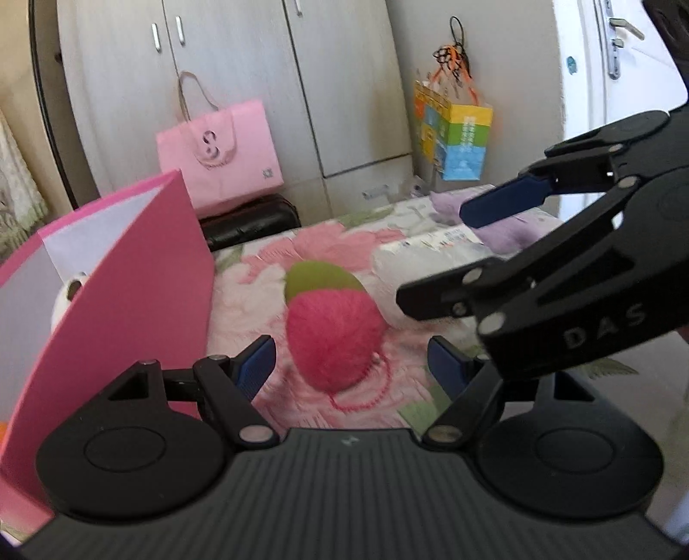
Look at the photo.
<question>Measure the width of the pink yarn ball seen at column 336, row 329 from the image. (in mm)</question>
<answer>54 millimeters</answer>
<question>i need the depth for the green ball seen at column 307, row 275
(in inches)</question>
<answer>8.2 inches</answer>
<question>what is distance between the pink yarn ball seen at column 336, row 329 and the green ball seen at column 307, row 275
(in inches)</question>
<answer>2.2 inches</answer>
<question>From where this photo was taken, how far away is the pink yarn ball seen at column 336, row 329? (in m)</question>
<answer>0.164 meters</answer>
